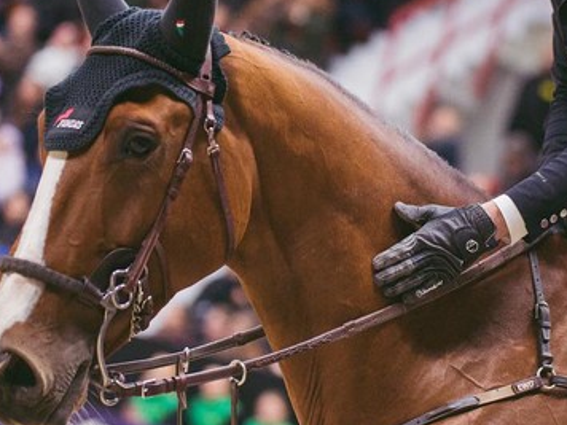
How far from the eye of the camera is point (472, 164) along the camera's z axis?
101 ft

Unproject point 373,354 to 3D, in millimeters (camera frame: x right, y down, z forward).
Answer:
(227, 358, 7179)

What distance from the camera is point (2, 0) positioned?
1290 inches

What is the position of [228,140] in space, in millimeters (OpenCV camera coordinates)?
(-134, -175, 6932)

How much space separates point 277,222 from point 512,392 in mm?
747

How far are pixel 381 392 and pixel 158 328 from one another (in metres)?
14.2

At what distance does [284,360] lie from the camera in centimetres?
732

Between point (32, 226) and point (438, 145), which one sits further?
point (438, 145)

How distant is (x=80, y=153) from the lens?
6.59 metres

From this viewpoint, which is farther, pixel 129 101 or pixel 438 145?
pixel 438 145

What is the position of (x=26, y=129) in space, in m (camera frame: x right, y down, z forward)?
(-2.42, -0.78, 26.74)

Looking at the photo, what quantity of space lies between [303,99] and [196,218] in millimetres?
602

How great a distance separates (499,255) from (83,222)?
3.92 feet

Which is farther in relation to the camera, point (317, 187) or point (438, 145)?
point (438, 145)

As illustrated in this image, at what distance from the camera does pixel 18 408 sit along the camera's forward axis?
21.0ft

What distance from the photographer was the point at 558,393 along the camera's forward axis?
7050mm

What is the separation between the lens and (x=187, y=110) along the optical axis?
22.2ft

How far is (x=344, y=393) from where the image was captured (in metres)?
7.21

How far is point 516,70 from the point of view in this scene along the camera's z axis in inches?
1216

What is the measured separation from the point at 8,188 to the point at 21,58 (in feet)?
10.3

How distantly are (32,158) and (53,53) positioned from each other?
1.73 m
